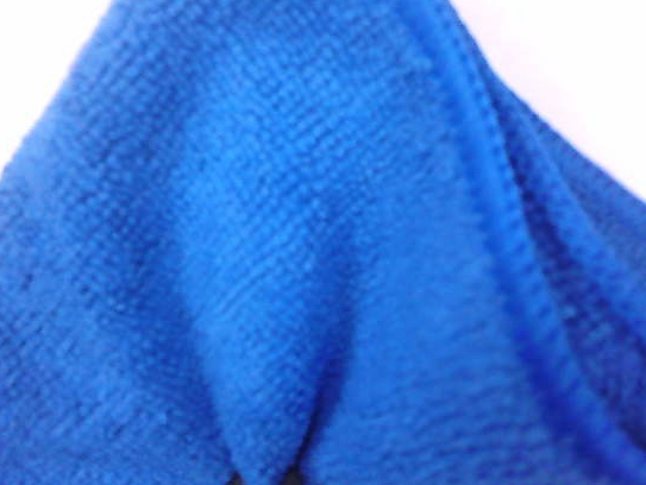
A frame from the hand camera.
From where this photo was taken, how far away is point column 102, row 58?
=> 8.5cm
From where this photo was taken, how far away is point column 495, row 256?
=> 9.5cm
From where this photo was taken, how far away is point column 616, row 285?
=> 10.0cm
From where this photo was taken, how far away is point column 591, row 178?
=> 10.4cm
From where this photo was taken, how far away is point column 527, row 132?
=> 10.0cm
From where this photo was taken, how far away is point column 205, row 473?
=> 10.0cm
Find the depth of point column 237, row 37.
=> 9.0cm
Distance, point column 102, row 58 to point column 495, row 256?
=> 7.2cm
